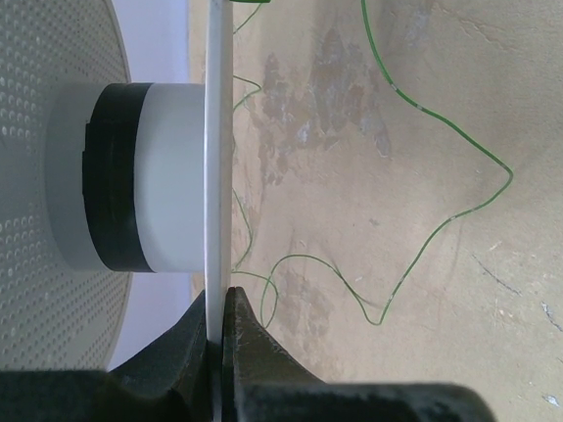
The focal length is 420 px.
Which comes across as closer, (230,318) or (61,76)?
(230,318)

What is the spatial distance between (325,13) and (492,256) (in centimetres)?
22.6

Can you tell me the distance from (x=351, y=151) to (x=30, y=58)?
0.261 metres

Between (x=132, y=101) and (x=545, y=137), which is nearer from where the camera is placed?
(x=132, y=101)

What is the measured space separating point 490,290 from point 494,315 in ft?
0.053

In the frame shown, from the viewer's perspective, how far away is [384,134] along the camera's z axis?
320mm

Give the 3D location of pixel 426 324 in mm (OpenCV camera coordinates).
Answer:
(105, 83, 313)

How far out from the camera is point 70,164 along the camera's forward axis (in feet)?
0.438

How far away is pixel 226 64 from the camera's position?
92 millimetres

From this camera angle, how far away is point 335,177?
1.204ft

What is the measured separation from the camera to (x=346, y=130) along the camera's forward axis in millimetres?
349

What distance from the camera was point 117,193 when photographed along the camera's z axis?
0.136 metres

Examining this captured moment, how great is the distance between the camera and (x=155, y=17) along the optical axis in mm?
550

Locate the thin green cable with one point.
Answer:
(436, 231)

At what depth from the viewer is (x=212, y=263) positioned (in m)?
0.093

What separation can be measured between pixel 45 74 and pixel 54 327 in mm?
85

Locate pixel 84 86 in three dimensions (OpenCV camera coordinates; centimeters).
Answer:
(-7.1, -4.5, 14.8)

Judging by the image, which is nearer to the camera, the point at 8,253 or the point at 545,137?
the point at 8,253
